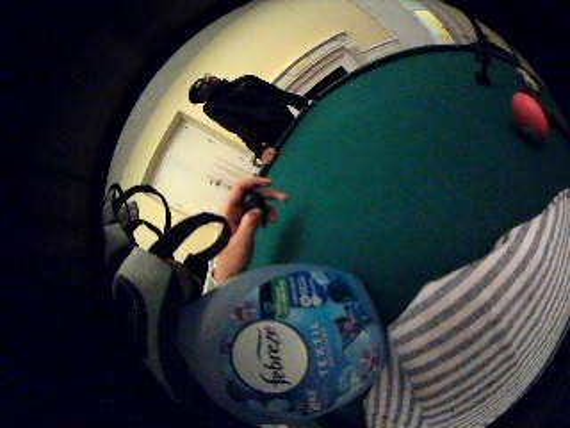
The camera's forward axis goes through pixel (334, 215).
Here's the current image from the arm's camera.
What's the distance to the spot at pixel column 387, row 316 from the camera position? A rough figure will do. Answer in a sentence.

The distance from the camera to the spot at pixel column 387, row 316 is 4 inches.

